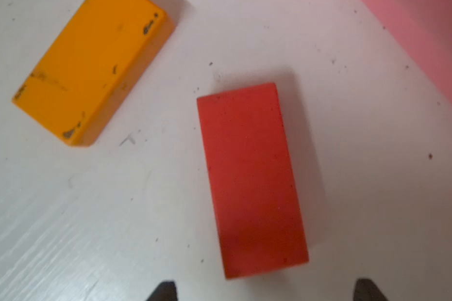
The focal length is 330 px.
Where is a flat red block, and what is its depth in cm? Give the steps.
Location: (252, 180)
Endpoints: (210, 188), (294, 173)
Size in the image = √((294 − 210)² + (188 − 173)²) = 85 px
Actual size ≈ 3.0 cm
Depth = focal length × actual size ÷ size in the image = 330 × 3.0 ÷ 85 = 11.6 cm
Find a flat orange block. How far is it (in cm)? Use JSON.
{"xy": [93, 58], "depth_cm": 12.2}
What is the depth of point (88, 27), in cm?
12.3
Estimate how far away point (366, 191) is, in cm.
13.1
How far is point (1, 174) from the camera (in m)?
0.130
